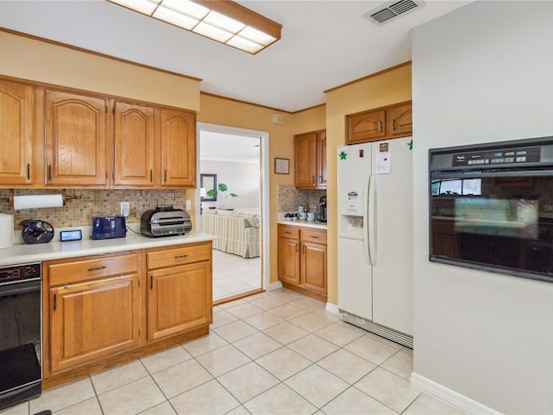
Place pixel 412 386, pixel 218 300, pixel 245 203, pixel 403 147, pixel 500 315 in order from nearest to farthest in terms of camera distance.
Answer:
pixel 500 315
pixel 412 386
pixel 403 147
pixel 218 300
pixel 245 203

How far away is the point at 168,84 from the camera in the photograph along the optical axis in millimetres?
2860

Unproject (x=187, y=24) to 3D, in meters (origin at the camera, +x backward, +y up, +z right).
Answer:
(-1.98, 1.22, -0.60)

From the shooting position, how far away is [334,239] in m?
3.49

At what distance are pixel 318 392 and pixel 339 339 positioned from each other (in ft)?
2.68

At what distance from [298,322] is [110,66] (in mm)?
3023

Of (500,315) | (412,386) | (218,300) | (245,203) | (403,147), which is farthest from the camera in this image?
(245,203)

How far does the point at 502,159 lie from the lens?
5.77 feet

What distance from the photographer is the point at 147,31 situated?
2140mm

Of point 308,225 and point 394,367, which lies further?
point 308,225

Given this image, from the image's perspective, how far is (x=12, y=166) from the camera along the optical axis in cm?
211

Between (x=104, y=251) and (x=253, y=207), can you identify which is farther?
(x=253, y=207)

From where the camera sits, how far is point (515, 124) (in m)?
1.73

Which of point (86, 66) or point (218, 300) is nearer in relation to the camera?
point (86, 66)

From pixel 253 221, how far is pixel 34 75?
13.7 feet

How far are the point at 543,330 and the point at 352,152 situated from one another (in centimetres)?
198

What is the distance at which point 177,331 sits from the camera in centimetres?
265

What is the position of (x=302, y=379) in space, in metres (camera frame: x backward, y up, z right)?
(-2.21, -1.27, 0.19)

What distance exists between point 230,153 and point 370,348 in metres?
7.16

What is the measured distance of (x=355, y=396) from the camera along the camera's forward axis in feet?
6.68

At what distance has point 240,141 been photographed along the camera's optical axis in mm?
6670

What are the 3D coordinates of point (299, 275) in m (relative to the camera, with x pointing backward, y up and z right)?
(-4.02, -0.91, 0.30)

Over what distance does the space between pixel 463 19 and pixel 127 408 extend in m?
3.26
